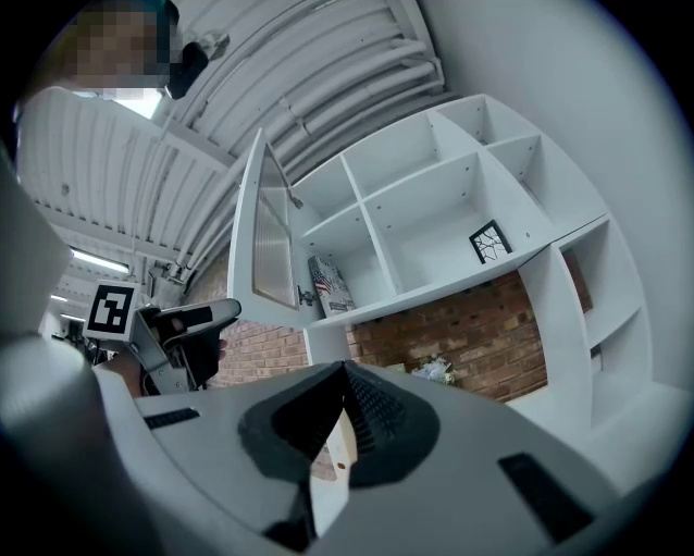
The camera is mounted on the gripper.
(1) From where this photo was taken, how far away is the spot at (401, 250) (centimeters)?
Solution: Looks like 62.4 centimeters.
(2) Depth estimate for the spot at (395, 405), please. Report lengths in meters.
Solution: I'd say 0.061 meters.
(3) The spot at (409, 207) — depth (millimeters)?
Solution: It's roughly 526 millimeters from the lens.
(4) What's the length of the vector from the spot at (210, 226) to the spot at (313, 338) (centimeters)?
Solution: I'd say 173.5 centimeters.
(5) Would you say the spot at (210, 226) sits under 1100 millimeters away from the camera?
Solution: nope
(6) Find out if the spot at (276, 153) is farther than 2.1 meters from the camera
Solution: nope
